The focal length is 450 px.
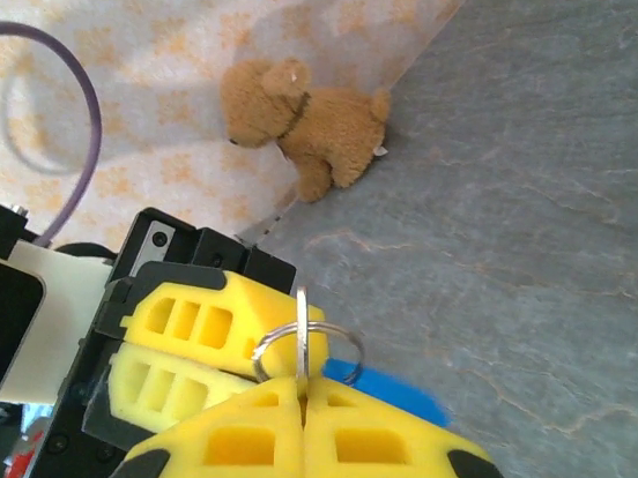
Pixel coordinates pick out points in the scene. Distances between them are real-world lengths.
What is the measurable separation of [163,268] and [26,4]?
55.6cm

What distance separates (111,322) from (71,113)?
557 millimetres

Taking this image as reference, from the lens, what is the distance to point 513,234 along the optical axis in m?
0.460

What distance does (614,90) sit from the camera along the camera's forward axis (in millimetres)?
463

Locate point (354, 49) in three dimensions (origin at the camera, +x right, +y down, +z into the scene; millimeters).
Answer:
(57, -307, 723)

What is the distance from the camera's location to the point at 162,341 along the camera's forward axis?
12.4 centimetres

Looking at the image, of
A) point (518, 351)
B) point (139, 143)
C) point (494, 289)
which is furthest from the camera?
point (139, 143)

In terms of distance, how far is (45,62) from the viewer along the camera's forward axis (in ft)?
1.802

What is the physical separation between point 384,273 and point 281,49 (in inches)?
14.77

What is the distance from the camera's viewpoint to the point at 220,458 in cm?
7.3

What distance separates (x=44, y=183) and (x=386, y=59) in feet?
1.852

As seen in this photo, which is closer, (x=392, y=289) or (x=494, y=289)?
(x=494, y=289)

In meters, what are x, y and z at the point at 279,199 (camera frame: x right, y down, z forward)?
(-0.071, -0.071, 0.799)

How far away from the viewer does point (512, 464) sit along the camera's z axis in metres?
0.369

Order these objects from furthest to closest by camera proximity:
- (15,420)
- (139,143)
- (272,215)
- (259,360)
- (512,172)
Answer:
(15,420) > (272,215) > (139,143) > (512,172) > (259,360)

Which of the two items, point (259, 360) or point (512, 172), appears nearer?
point (259, 360)

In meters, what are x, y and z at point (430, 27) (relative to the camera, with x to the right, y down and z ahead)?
(0.190, -0.362, 0.766)

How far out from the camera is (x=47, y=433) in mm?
135

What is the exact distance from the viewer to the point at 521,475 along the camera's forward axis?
36.2 centimetres

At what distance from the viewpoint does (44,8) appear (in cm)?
52.2

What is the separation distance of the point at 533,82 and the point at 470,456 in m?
0.566

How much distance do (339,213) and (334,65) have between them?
0.837 feet

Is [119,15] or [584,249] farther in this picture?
[119,15]
